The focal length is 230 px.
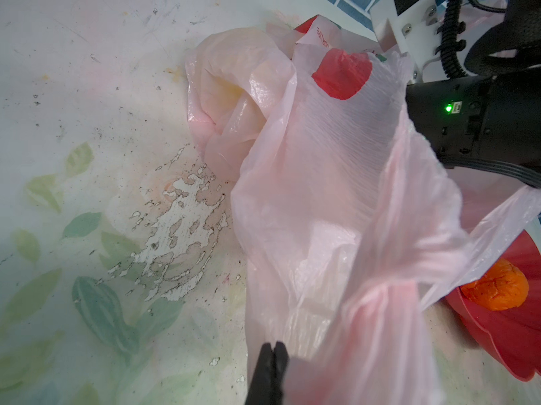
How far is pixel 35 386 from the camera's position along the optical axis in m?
0.14

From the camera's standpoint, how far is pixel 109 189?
0.635 ft

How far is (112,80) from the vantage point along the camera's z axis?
231mm

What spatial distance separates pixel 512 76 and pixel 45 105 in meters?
0.33

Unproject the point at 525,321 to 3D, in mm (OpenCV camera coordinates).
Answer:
(388, 169, 328)

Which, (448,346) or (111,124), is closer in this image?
(111,124)

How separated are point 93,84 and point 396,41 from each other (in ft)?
0.88

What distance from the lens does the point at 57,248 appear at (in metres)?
0.17

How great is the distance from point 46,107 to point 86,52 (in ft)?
0.23

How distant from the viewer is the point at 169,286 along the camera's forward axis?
0.604ft

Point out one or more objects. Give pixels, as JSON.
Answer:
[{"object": "plastic bag", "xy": [328, 168]}]

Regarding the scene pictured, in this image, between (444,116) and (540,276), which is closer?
(444,116)

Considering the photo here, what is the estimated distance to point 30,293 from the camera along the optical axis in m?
0.15

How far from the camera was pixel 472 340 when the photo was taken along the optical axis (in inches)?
12.11

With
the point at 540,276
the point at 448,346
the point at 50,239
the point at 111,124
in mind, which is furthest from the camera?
the point at 540,276

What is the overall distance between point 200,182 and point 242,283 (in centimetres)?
10.0

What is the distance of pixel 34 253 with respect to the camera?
160mm

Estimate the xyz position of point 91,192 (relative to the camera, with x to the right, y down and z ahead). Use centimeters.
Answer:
(-14.5, -0.7, 18.7)
